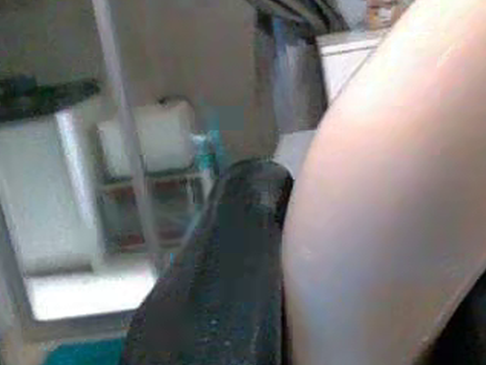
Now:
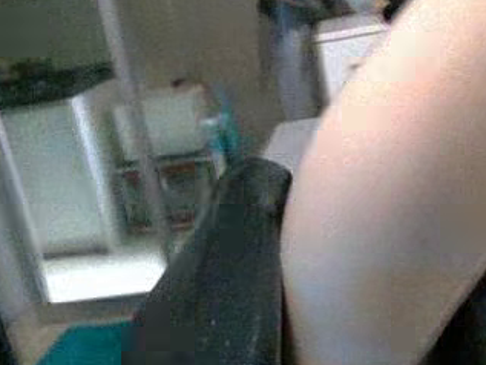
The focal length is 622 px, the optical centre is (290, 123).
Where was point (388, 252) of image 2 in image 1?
moved
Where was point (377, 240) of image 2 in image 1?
moved
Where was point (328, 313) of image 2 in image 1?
moved
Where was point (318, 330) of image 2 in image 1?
moved
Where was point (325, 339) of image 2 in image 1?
moved
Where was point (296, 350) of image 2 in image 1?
moved
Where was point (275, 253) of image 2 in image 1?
on the gripper
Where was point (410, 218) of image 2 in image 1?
moved
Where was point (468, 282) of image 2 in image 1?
on the gripper
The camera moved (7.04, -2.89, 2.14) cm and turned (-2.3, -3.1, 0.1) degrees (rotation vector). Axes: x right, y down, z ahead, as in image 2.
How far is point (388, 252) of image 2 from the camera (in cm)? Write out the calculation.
Same point in image 1: it moved, so can't triangulate
Depth by eye ≈ 6.0 cm
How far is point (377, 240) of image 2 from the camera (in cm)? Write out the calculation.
Same point in image 1: it moved, so can't triangulate
Depth by eye ≈ 6.0 cm
